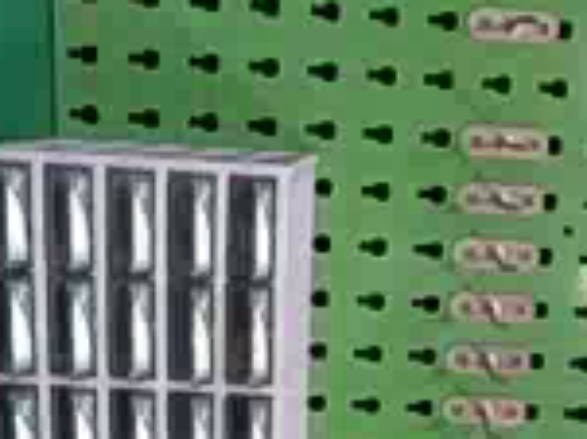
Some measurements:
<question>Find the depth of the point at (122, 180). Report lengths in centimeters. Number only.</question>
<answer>63</answer>
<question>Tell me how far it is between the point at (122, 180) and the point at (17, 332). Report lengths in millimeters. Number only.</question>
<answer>132</answer>
